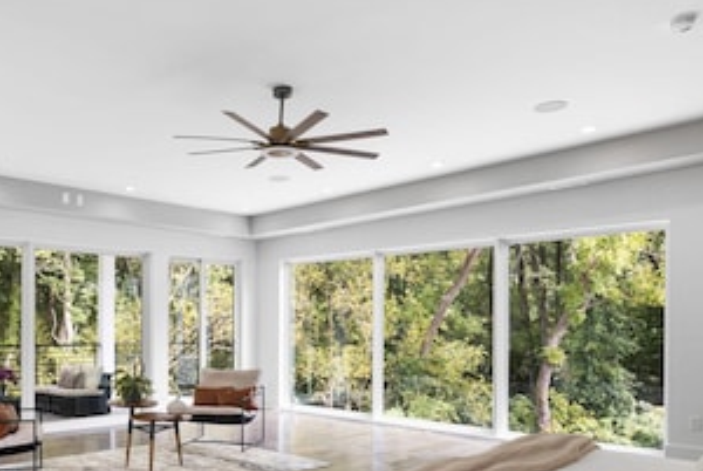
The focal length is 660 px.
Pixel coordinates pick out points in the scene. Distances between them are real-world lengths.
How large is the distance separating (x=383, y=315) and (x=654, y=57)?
493 centimetres

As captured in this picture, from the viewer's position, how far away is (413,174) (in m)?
7.64

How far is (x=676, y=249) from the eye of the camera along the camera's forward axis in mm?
6715

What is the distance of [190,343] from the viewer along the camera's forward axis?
929cm

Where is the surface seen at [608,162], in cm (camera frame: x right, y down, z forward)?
(219, -58, 663)

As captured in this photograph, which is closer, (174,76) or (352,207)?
(174,76)

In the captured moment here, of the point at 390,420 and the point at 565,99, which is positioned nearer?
the point at 565,99

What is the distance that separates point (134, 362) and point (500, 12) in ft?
21.2

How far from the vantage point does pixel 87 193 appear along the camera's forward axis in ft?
25.4

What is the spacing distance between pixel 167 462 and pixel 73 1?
153 inches

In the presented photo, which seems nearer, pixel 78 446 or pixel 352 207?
pixel 78 446

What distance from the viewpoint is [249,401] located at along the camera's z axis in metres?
6.81

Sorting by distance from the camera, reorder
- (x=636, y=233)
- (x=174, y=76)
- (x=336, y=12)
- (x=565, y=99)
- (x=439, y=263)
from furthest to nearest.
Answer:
(x=439, y=263), (x=636, y=233), (x=565, y=99), (x=174, y=76), (x=336, y=12)

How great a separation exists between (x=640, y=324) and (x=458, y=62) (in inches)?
145

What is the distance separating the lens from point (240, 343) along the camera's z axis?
10013 mm

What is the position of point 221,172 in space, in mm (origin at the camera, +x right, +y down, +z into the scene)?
(-1414, -653, 7063)

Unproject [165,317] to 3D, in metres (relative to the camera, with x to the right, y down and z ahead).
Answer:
(-2.58, 1.13, 8.78)

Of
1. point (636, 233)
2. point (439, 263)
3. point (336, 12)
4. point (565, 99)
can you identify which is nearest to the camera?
point (336, 12)

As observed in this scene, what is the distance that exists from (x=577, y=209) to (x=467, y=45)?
11.5 ft

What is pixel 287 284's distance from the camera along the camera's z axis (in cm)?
1010

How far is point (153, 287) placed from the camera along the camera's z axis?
28.6ft

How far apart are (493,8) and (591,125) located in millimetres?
2608

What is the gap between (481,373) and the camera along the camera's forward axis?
26.0 ft
